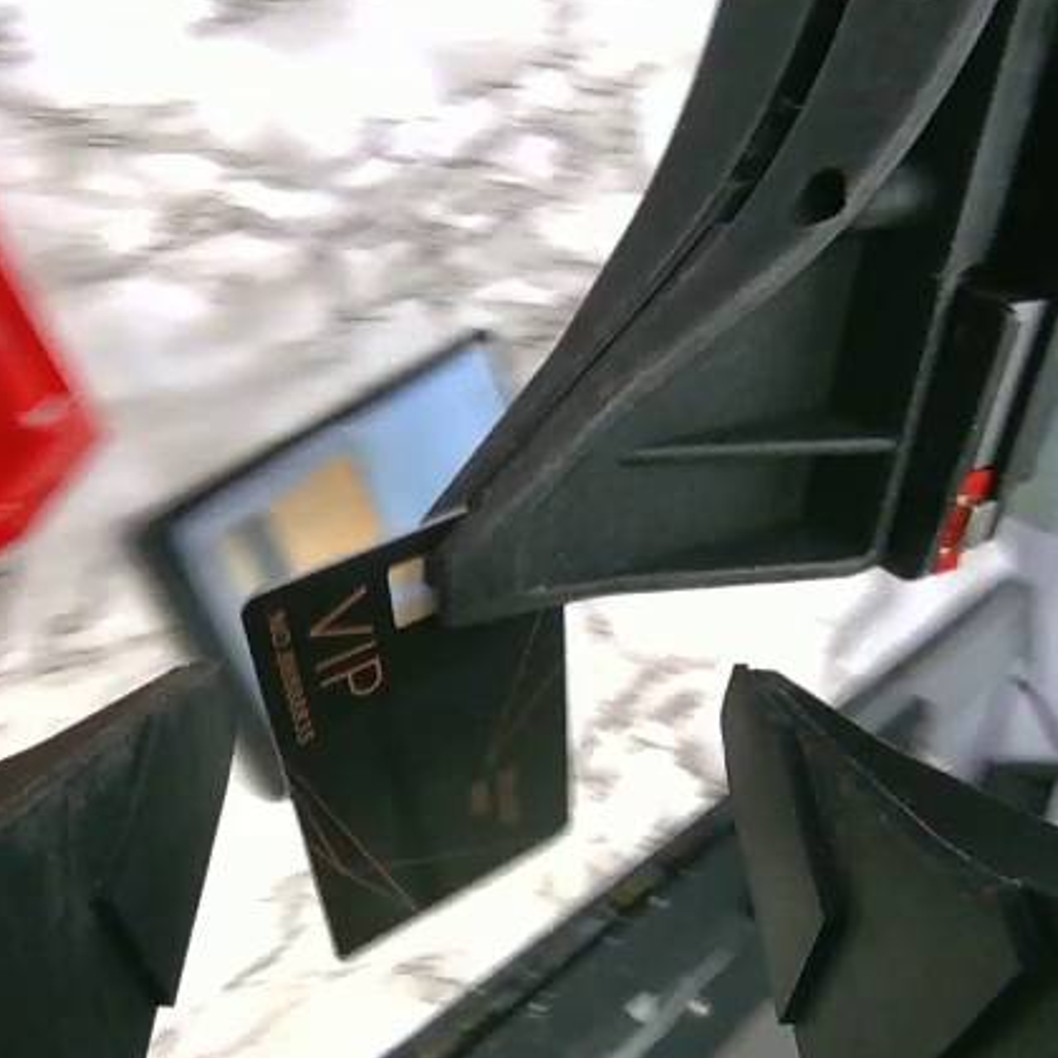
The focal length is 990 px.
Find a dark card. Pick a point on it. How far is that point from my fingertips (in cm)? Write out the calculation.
Where the fingertips would meet: at (476, 691), depth ≈ 14.9 cm
Dark card: at (420, 731), depth ≈ 16.4 cm
Ahead = object depth - fingertip depth = 16.4 - 14.9 = 1.5 cm
Right of the fingertips ≈ -1.0 cm
Down from the fingertips ≈ 0.9 cm
Distance = √(ahead² + right² + down²) = √(1.5² + (-1.0)² + 0.9²) = 2.0 cm
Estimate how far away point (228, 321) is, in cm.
30.2
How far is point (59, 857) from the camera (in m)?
0.093
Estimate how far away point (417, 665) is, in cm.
15.8
